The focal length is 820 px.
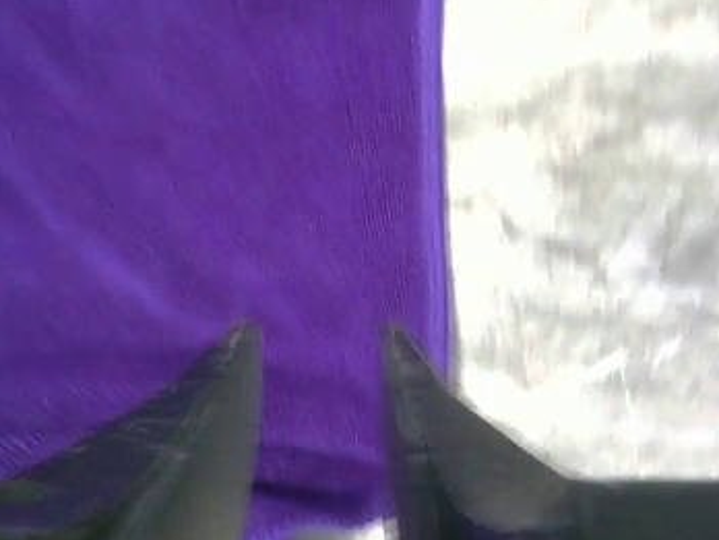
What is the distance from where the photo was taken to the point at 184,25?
0.704ft

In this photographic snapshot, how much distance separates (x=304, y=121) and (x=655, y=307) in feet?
0.353

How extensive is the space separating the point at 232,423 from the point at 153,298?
0.368ft

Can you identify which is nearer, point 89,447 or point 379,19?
point 89,447

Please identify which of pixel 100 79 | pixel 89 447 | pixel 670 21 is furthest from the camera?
pixel 100 79

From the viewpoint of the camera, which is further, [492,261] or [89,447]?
[492,261]

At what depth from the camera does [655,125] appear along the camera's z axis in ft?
0.682

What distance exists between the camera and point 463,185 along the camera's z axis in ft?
0.720

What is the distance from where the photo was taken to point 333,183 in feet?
0.729

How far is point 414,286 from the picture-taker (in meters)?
0.228

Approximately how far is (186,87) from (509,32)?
87mm

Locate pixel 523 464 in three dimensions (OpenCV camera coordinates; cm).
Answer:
(1.7, 2.0, 8.6)

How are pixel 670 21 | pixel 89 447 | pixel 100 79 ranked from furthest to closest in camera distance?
pixel 100 79
pixel 670 21
pixel 89 447

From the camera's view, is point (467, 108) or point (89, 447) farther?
point (467, 108)

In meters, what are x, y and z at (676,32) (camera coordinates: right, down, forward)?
(0.079, -0.059, 0.201)

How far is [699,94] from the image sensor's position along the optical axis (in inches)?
8.04

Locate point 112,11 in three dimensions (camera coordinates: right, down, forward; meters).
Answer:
(-0.067, -0.070, 0.216)

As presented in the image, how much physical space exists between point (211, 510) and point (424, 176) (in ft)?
0.412

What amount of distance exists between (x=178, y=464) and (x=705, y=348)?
6.81 inches

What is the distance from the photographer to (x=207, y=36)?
8.46 inches

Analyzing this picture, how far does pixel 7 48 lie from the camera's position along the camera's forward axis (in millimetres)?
222

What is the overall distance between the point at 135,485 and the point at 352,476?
6.56 inches

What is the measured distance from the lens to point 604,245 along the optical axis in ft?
0.719
